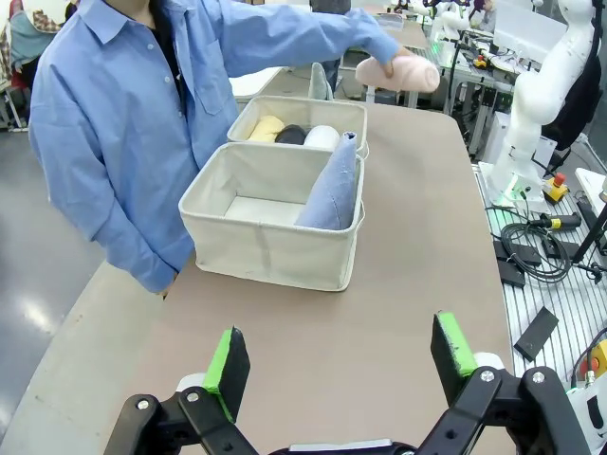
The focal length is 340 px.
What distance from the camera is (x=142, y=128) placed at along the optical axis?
528 mm

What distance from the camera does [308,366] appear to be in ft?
1.573

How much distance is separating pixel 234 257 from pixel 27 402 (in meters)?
1.522

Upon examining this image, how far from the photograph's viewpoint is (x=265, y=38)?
26.11 inches

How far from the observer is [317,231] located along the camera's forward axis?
18.83 inches

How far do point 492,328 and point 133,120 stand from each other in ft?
2.319

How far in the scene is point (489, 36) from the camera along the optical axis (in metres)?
2.743

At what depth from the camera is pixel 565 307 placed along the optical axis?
2.248ft

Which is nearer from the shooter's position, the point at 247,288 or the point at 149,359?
the point at 149,359

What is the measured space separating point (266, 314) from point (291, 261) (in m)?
0.097

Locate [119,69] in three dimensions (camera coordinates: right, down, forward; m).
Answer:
(-0.298, -0.266, 0.463)

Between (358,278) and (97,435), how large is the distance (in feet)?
4.273

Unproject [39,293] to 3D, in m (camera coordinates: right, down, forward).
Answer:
(-1.571, 0.366, 1.604)

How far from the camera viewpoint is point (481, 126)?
235.0 centimetres

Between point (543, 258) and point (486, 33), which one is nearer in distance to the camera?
point (543, 258)

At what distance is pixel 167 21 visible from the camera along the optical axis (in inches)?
22.26

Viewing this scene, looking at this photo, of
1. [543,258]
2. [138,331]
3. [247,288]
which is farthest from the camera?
[138,331]

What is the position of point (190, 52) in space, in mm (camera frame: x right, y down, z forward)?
(-216, -346, 576)

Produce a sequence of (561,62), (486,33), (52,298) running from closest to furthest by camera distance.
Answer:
(561,62), (52,298), (486,33)

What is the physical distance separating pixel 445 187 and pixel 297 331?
515mm

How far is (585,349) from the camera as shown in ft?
1.945

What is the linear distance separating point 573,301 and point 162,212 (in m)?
1.017
